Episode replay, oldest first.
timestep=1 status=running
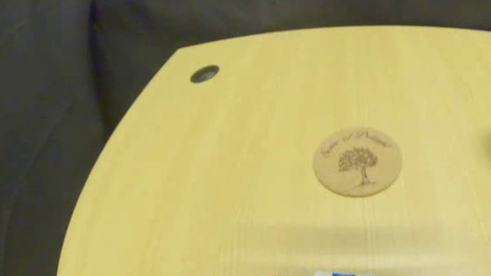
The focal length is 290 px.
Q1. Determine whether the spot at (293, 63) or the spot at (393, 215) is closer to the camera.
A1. The spot at (393, 215)

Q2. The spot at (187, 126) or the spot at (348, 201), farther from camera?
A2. The spot at (187, 126)

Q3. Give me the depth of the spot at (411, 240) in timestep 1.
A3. About 21.7 centimeters

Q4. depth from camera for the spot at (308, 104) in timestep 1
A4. About 40.5 centimeters

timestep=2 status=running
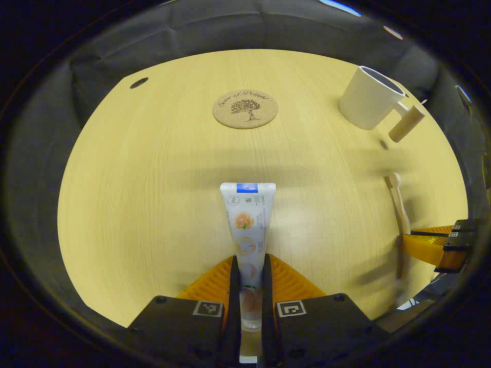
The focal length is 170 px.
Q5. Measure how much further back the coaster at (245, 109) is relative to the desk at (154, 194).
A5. About 4.1 centimeters

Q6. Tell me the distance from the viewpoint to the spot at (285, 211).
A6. About 17.4 centimeters

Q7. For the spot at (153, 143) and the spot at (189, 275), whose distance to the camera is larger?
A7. The spot at (153, 143)

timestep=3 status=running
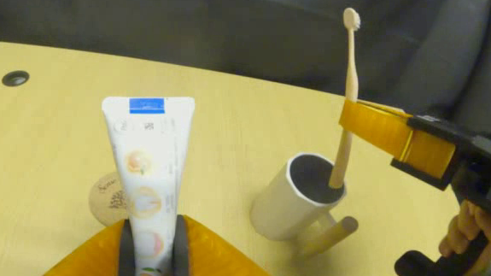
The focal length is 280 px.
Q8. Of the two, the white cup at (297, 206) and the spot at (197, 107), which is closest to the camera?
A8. The white cup at (297, 206)

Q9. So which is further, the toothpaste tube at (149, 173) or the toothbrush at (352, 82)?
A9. The toothbrush

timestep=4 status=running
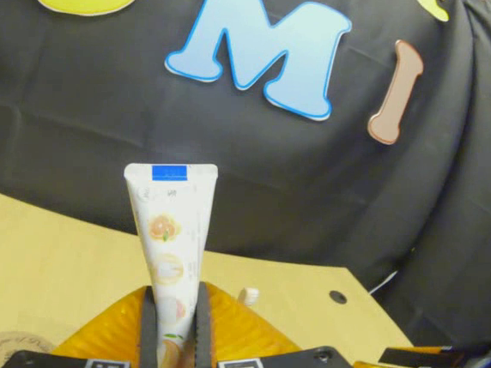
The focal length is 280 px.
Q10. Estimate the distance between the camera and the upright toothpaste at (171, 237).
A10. About 9.8 centimeters

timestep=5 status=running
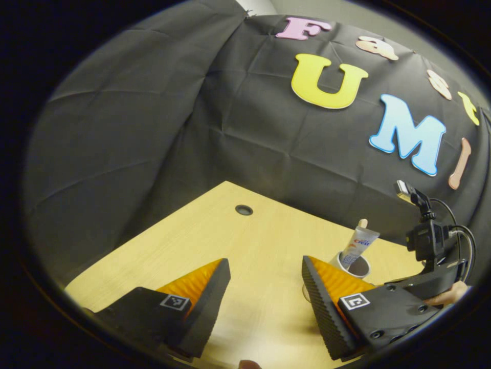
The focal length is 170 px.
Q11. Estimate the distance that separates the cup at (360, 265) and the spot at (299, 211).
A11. About 40.3 centimeters

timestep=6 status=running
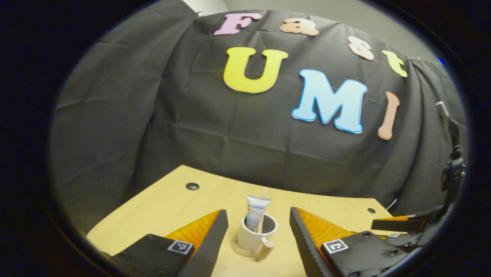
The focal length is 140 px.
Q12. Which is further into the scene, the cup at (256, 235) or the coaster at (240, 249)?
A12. The coaster

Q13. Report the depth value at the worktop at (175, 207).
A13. About 38.8 centimeters

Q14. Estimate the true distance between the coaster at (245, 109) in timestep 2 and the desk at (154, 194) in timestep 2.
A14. About 18.9 centimeters

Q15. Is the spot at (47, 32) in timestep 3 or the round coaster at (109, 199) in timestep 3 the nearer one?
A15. The round coaster at (109, 199) in timestep 3

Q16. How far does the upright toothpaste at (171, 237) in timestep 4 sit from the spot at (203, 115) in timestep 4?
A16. About 55.8 centimeters

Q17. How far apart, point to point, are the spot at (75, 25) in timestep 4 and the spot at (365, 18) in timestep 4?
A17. About 78.7 centimeters

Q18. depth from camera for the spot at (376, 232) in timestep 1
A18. About 23.6 centimeters

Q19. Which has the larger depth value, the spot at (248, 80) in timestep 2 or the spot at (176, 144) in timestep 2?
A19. The spot at (248, 80) in timestep 2

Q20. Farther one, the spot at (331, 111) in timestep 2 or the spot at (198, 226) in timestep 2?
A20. The spot at (331, 111) in timestep 2

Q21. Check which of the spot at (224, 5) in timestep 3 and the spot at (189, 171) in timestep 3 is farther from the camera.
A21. The spot at (224, 5) in timestep 3

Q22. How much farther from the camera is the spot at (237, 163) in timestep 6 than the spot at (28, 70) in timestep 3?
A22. 36.1 centimeters

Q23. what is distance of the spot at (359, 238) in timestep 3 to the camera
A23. About 40.7 centimeters

